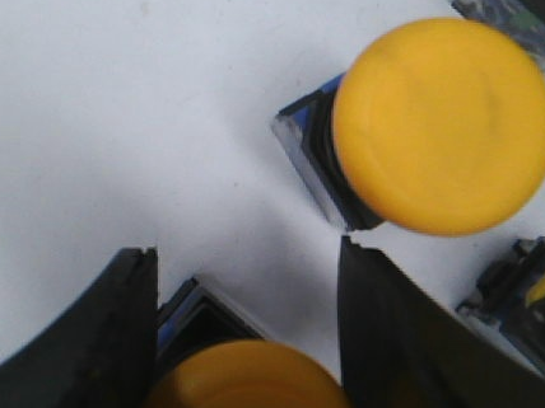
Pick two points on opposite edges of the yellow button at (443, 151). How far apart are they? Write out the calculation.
Physical size ≈ 3.7 cm
Opposite edges: (443, 18), (443, 234)
Size in the image = 234 - 18 = 216 px
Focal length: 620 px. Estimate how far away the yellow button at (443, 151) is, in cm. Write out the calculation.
Distance = focal length × physical size / size in the image = 620 × 3.7 / 216 = 10.6 cm
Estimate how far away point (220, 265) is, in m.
0.172
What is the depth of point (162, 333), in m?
0.152
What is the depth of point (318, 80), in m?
0.179
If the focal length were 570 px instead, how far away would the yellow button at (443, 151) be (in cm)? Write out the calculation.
Distance = focal length × physical size / size in the image = 570 × 3.7 / 216 = 9.8 cm
